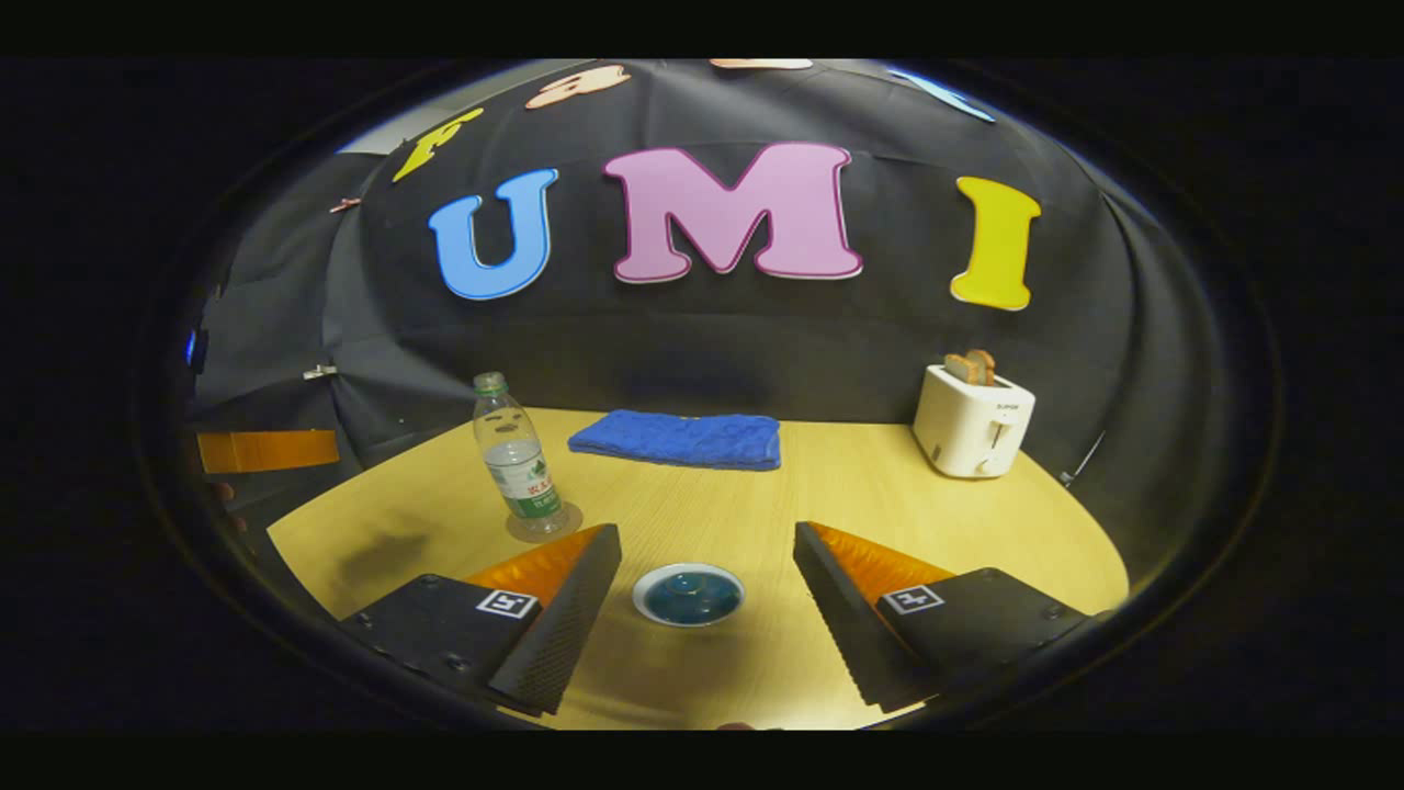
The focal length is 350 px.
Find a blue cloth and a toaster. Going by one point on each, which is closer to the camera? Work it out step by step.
Blue cloth: pixel (676, 438), depth ≈ 54.5 cm
Toaster: pixel (972, 420), depth ≈ 36.9 cm
Comparison: 36.9 < 54.5
Answer: toaster
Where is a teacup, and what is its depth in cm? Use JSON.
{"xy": [688, 594], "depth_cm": 23.9}
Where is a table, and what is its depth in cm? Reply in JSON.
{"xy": [834, 482], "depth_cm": 44.1}
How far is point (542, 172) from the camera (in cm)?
43.4
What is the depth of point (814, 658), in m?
0.189
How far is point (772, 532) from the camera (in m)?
0.352
